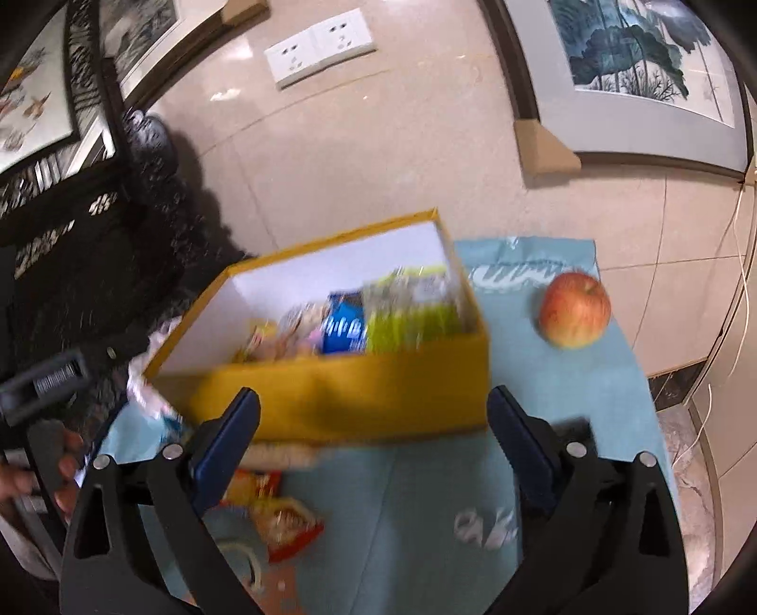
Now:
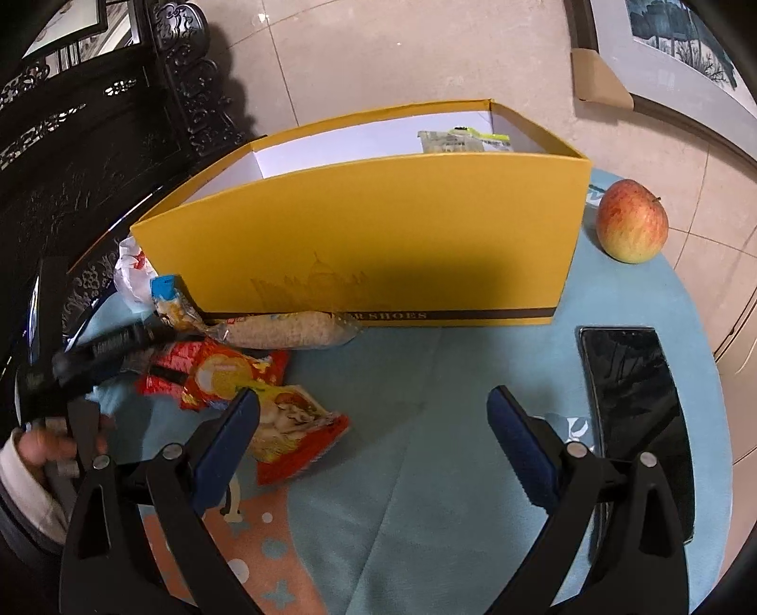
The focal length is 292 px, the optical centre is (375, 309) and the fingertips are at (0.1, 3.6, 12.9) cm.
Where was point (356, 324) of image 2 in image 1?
[330, 451]
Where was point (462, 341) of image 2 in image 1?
[413, 454]
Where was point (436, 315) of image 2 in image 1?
[391, 437]
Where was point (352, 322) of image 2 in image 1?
[326, 450]
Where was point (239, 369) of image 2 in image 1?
[245, 482]
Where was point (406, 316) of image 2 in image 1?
[368, 441]
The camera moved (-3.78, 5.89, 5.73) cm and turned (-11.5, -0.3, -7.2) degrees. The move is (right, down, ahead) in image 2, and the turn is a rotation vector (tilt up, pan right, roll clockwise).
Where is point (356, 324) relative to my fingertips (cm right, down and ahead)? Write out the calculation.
In image 1: (330, 451)
Lens distortion: too large to triangulate
Estimated depth ≈ 20.3 cm
Right of the camera = (x − centre x) × depth / focal length = (356 − 375) × 20.3 / 292 = -1.3 cm
Down from the camera = (y − centre y) × depth / focal length = (324 − 309) × 20.3 / 292 = 1.0 cm
From the fingertips = (right, down, depth) − fingertips = (-1.3, 1.0, 20.3) − (0.1, 3.6, 12.9) = (-1.4, -2.6, 7.4) cm
Between the fingers? no
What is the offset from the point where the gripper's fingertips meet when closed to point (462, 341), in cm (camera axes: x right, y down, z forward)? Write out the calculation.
In image 1: (413, 454)
Lens distortion: small
Without the rotation = (413, 454) rotated by (11.5, 0.3, 7.2) degrees = (398, 390)
Shift in x = 398 − 462 = -64 px
Pixels from centre = 398 − 375 = 23 px
Depth = (focal length × move right − pixels from centre × move ahead) / shift = (292 × (-3.78) − 23 × 5.73) / (-64) = (-1103.76 − 131.79) / (-64) = -1235.55 / (-64) = 19.3 cm
Right of the camera ≈ 6.0 cm
Down from the camera ≈ 2.1 cm
From the fingertips = (right, down, depth) − fingertips = (6.0, 2.1, 19.3) − (0.1, 3.6, 12.9) = (5.9, -1.5, 6.4) cm
Between the fingers? no
